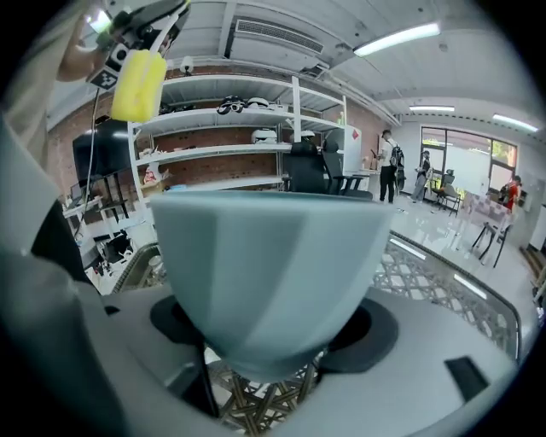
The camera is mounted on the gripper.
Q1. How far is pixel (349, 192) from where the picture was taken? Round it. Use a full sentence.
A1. Pixel (349, 192) is at a depth of 1.4 m.

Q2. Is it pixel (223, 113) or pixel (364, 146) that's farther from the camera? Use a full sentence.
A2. Of pixel (223, 113) and pixel (364, 146), the one sitting further away is pixel (364, 146).

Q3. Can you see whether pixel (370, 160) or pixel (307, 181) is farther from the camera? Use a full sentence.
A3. As for pixel (370, 160) and pixel (307, 181), the farther away is pixel (370, 160).

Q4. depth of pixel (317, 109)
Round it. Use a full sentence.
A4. In camera coordinates, pixel (317, 109) has a depth of 2.0 m.

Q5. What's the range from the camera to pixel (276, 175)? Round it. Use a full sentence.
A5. In this image, the depth of pixel (276, 175) is roughly 2.2 m.

